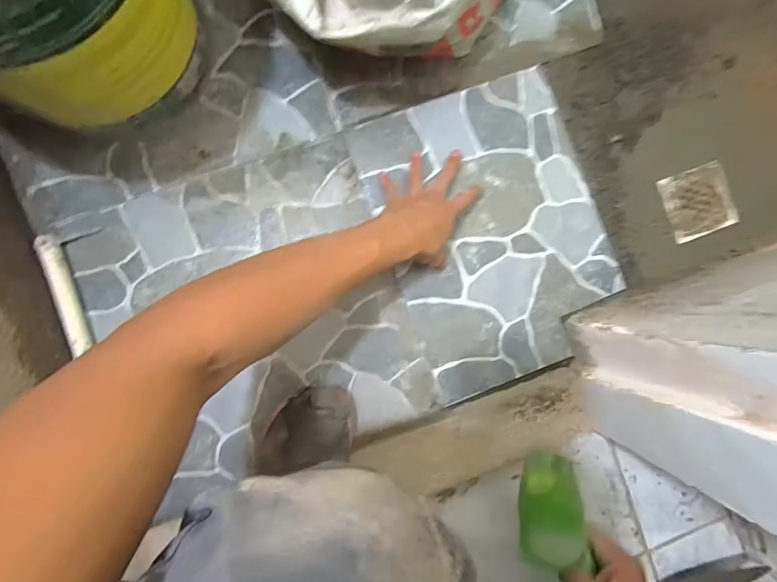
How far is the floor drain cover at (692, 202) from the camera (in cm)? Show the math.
Opposite edges: (665, 213), (730, 190)
Physical size ≈ 10.6 cm
Size in the image = √((730 − 665)² + (213 − 190)²) = 69 px
Focal length ≈ 390 px
Distance = focal length × physical size / size in the image = 390 × 10.6 / 69 = 59.9 cm
